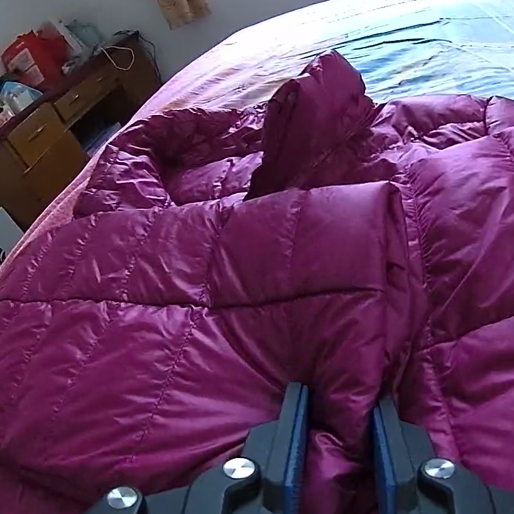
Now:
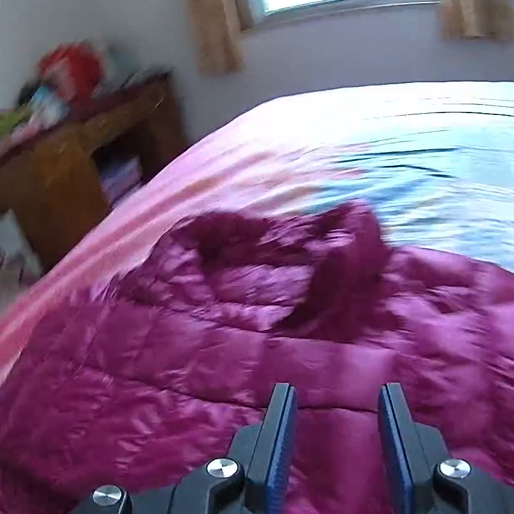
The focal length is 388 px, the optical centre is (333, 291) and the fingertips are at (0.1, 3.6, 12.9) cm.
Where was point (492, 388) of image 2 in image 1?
out of view
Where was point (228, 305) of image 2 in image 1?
[188, 205]
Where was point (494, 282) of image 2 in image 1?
[507, 112]
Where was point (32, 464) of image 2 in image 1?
out of view
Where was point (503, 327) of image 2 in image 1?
out of view
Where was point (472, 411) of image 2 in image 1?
out of view
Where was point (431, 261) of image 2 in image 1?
[426, 104]
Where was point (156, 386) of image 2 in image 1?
[93, 299]
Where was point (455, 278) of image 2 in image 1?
[457, 116]
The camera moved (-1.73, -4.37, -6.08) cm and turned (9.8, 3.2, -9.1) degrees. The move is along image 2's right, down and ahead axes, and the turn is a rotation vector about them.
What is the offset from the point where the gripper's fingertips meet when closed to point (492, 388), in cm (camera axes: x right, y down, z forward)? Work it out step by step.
In image 1: out of view, so can't triangulate
Depth by eye ≈ 18.3 cm
Right of the camera ≈ 8.1 cm
Down from the camera ≈ 5.0 cm
Offset = (right, down, depth) - fingertips = (8.1, 5.0, 18.3) - (0.1, 3.6, 12.9) = (8.0, 1.4, 5.4) cm
Is that point where the fingertips would close? no
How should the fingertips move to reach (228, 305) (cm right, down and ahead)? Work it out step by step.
In image 1: (188, 205)
Lens distortion: too large to triangulate
Depth by eye ≈ 29.6 cm
Right of the camera ≈ -8.3 cm
Down from the camera ≈ 1.1 cm
Offset = (right, down, depth) - fingertips = (-8.3, 1.1, 29.6) - (0.1, 3.6, 12.9) = (-8.4, -2.5, 16.7) cm
Is that point where the fingertips would close? no
